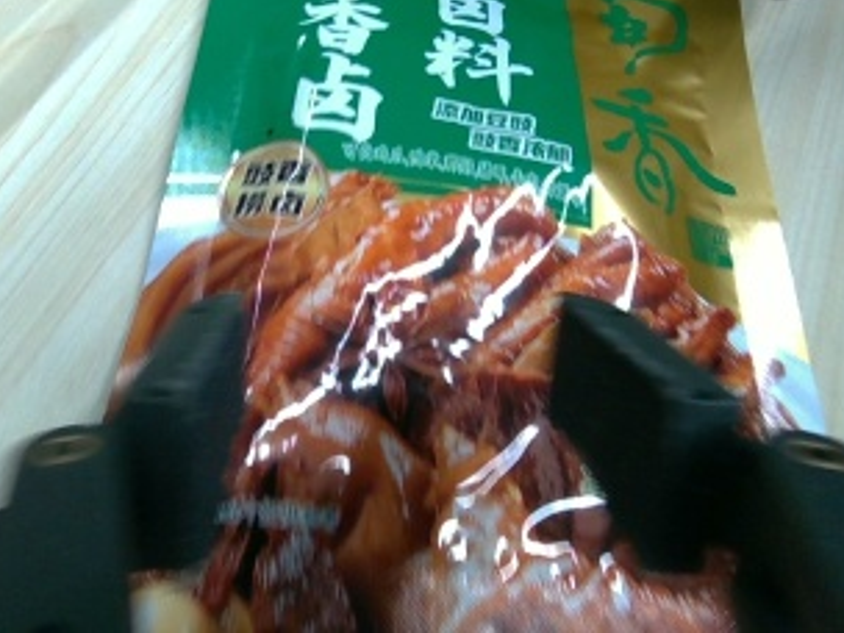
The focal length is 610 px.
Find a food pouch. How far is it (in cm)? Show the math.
Position in the image: (467, 142)
Opposite edges: (142, 298), (795, 298)
Size in pixels = 795 − 142 = 653 px
Real size ≈ 16.6 cm
Distance = focal length × real size / size in pixels = 610 × 16.6 / 653 = 15.5 cm
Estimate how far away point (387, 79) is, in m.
0.157
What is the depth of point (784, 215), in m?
0.175
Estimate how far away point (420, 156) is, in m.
0.148
